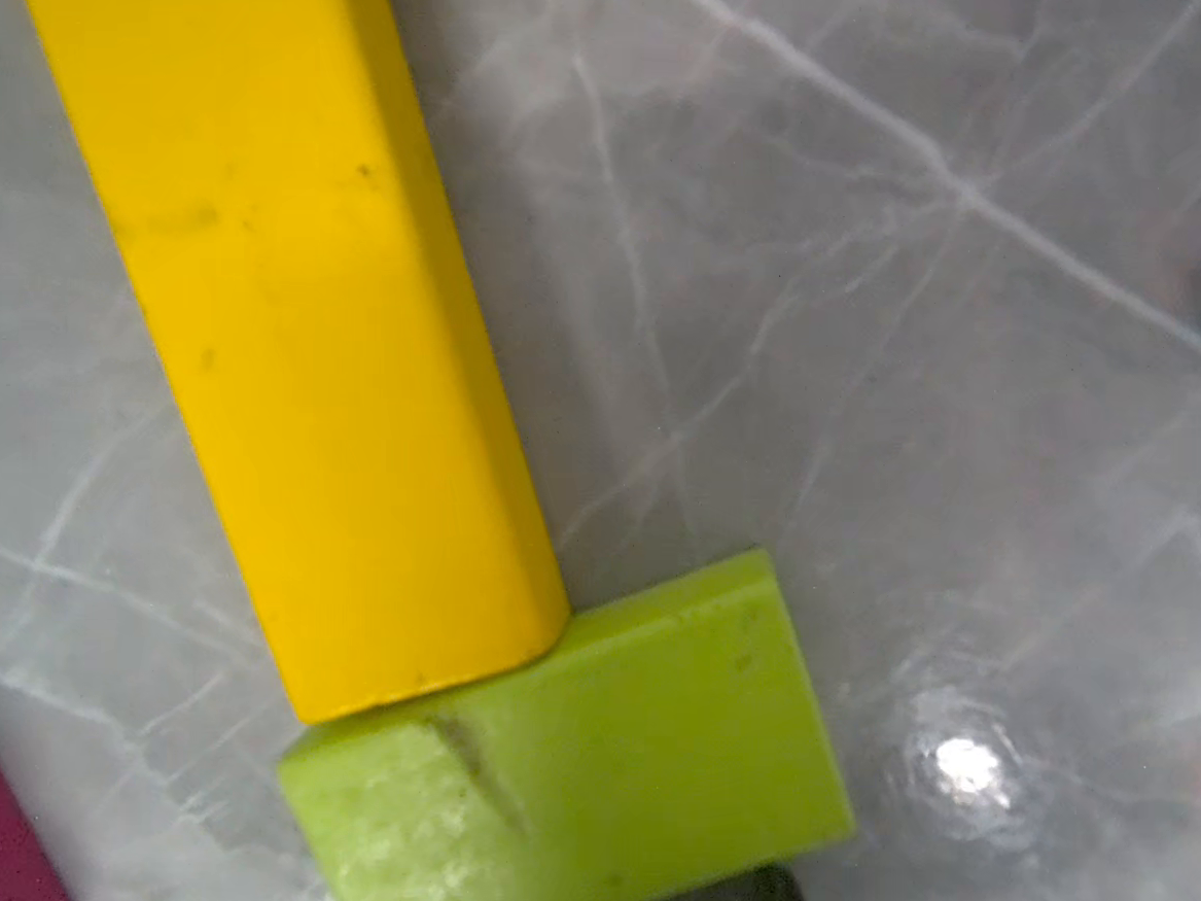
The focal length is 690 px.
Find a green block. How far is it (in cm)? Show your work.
Pixel: (565, 767)
Edge pixels: (319, 869), (813, 689)
Size in the image = sqrt((813 - 319)^2 + (869 - 689)^2) = 526 px
Actual size ≈ 5.9 cm
Distance = focal length * actual size / size in the image = 690 * 5.9 / 526 = 7.7 cm
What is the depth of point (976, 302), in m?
0.08
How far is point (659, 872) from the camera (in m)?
0.08
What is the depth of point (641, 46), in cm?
7.7
